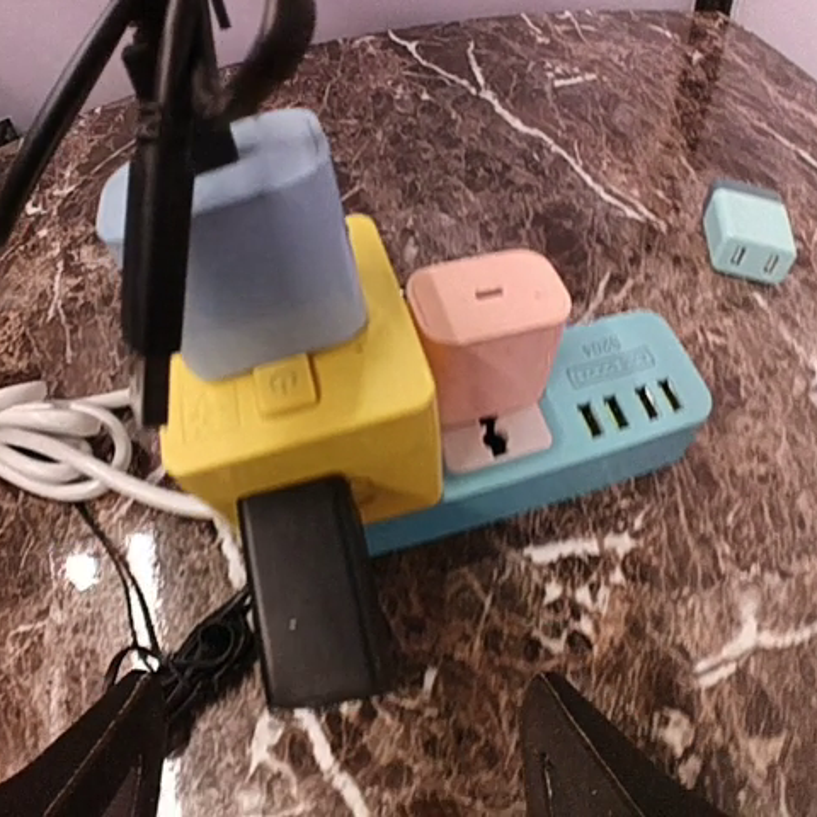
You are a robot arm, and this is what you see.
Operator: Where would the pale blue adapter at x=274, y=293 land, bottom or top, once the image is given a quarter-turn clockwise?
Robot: top
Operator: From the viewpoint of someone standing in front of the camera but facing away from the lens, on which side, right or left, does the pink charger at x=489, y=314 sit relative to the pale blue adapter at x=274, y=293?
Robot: right
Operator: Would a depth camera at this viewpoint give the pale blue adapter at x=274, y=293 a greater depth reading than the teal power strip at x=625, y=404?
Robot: no
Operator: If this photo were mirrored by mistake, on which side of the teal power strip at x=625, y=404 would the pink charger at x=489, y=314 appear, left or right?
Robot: right
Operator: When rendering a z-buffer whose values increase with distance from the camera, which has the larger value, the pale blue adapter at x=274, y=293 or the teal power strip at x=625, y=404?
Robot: the teal power strip
